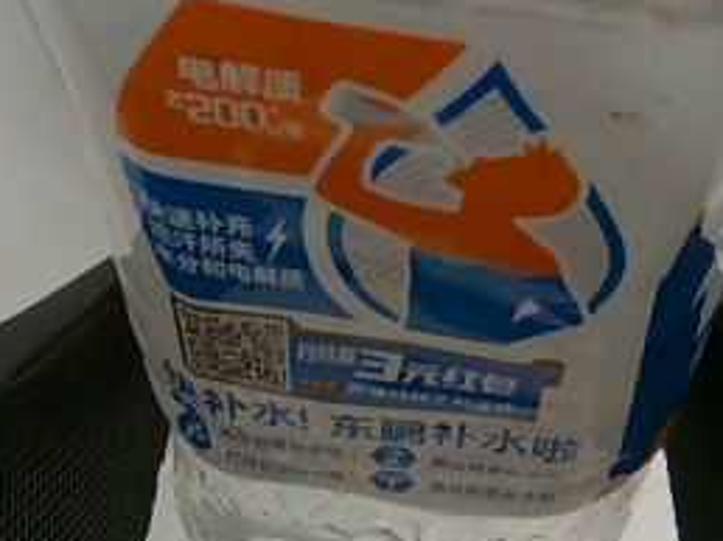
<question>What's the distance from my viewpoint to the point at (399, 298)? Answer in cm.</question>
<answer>9.5 cm</answer>
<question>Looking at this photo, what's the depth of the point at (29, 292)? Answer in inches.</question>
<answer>10.0 in</answer>
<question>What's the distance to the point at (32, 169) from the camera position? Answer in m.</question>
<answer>0.226 m</answer>
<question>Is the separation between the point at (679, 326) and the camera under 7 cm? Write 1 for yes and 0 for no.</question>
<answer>0</answer>
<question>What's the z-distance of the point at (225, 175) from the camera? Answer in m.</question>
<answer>0.088 m</answer>
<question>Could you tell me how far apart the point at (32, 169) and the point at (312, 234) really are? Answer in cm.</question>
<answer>15.0 cm</answer>
